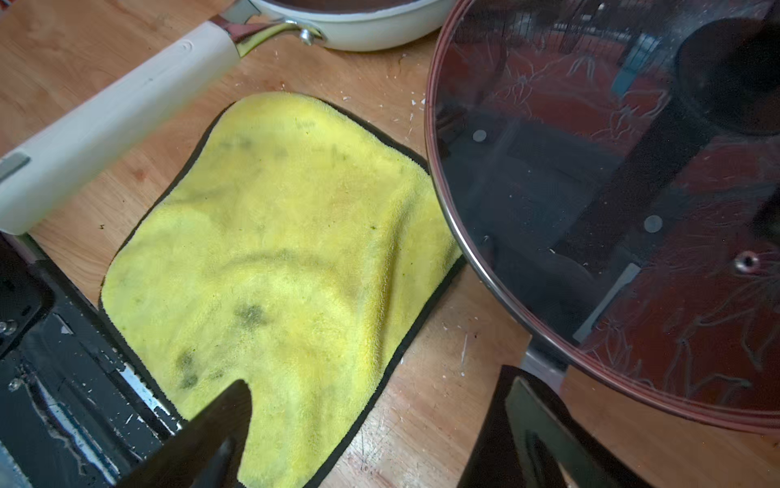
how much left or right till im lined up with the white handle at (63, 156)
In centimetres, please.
left: 18.6

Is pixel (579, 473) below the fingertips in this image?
yes

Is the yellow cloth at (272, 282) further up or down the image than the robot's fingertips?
up

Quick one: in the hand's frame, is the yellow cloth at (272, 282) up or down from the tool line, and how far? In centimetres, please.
down: 5.7

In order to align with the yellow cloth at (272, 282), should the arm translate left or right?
left

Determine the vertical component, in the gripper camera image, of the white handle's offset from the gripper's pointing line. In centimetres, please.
up: 5.6

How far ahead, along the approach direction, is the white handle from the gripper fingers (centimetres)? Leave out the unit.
9.6

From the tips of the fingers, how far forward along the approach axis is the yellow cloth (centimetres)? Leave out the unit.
14.3

